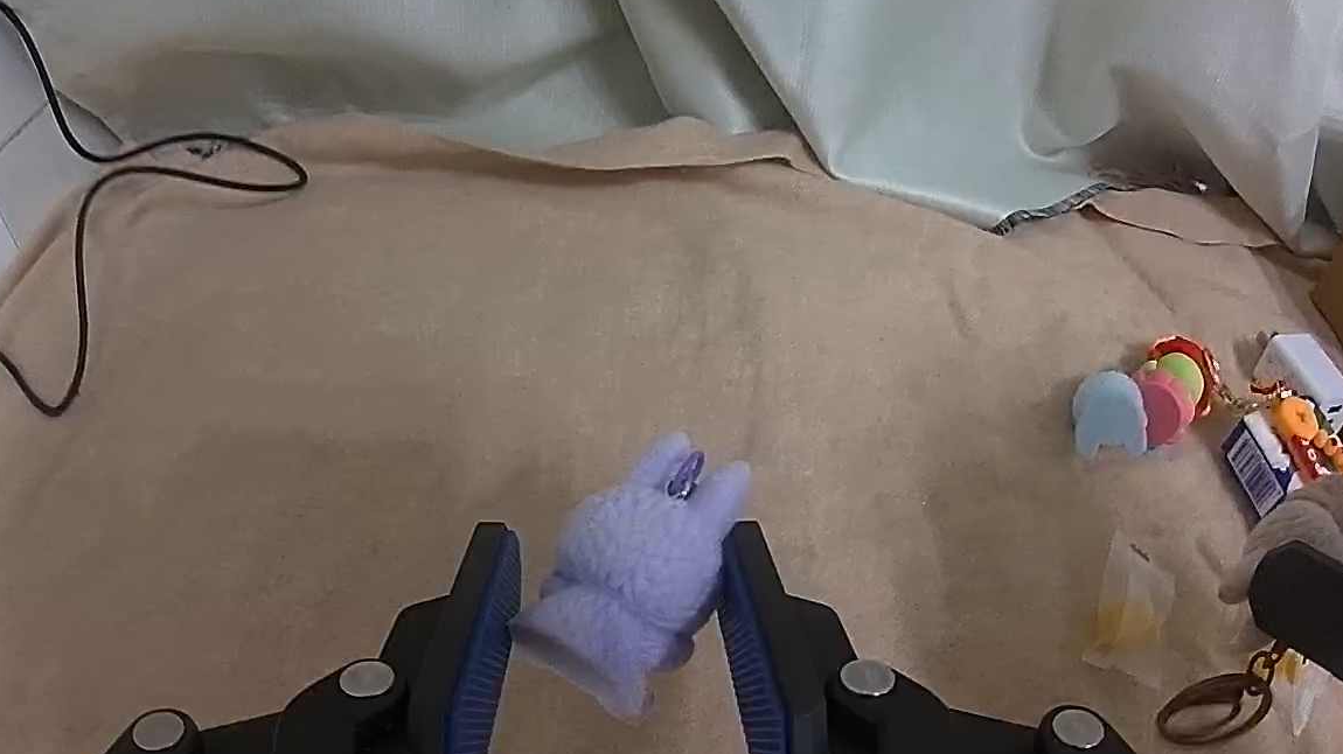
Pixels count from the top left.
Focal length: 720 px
Q: If the image were flipped left-to-right, on which side of the purple plush bunny would the small yellow packet @ [1131, 601] be, left or right?
A: left
Q: Which way, right or left, should you tell someone standing behind the camera and facing the same way to turn so the beige towel @ [325, 426] is straight ahead?
A: left
Q: Moving sideways, through which edge could the small yellow packet @ [1131, 601] leave the frame only after the longer trip: left or right?
A: left
